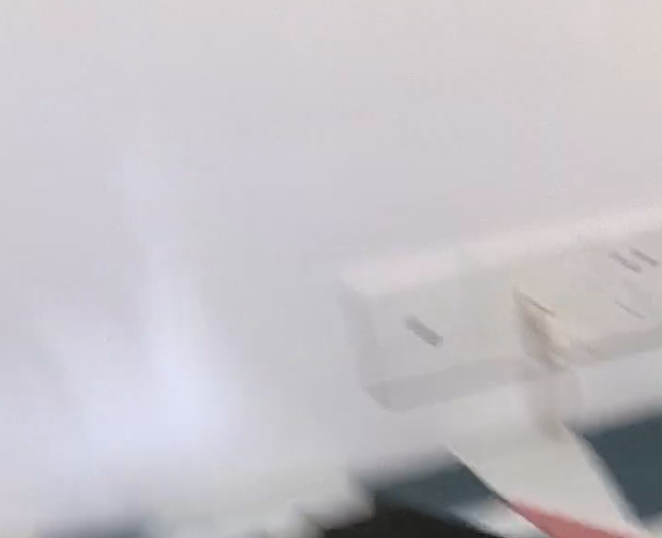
**Question:** Let me know the depth of point [100, 266]. [cm]
**Answer:** 46.1

**Question:** Estimate the distance between the camera and point [220, 229]. [cm]
**Answer:** 46.1

**Question:** depth of point [66, 308]
[cm]
**Answer:** 46.9

